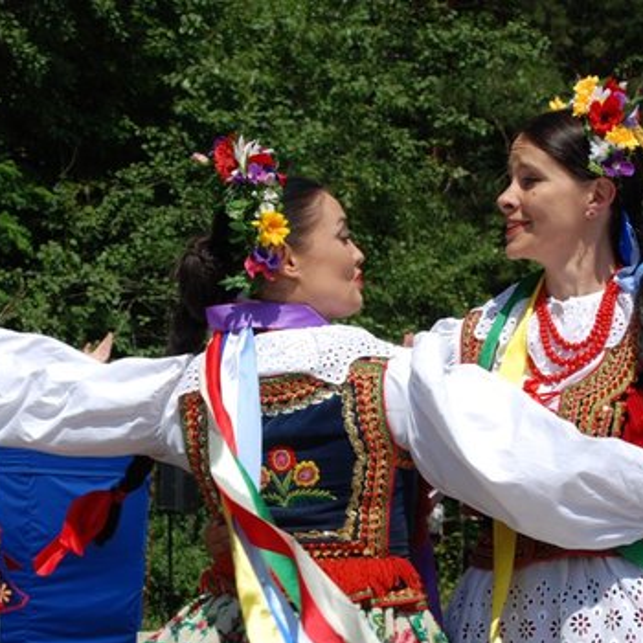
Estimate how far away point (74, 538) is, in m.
3.748
